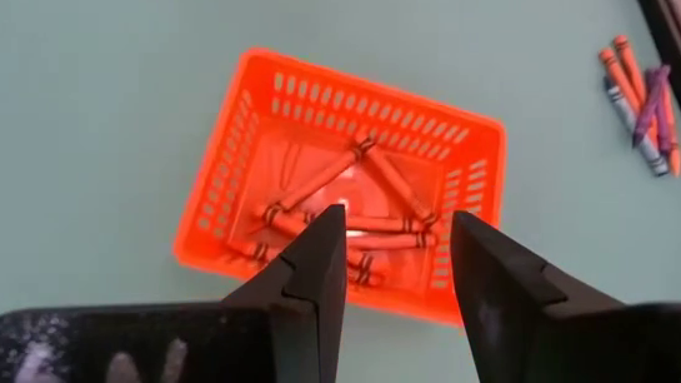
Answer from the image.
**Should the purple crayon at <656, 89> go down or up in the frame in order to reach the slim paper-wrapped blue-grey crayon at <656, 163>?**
down

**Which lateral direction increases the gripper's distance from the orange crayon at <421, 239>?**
left

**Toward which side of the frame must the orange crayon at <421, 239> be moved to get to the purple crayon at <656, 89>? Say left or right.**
right

